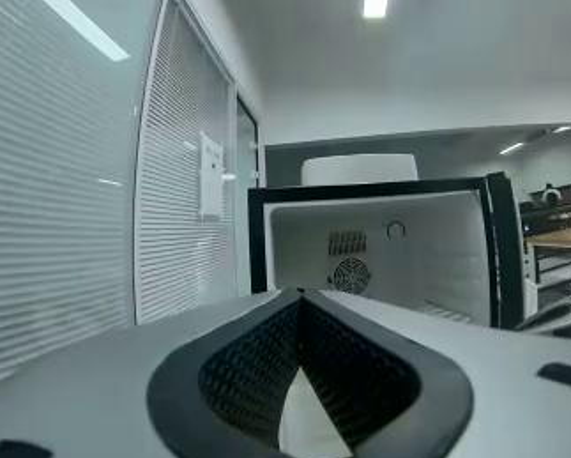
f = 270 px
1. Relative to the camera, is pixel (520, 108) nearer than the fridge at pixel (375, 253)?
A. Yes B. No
B. No
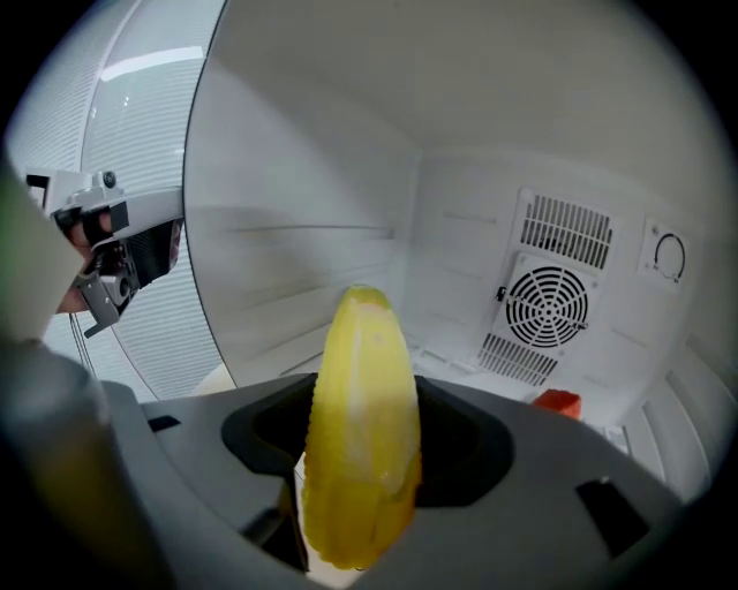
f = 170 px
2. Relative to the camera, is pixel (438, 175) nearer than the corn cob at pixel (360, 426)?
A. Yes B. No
B. No
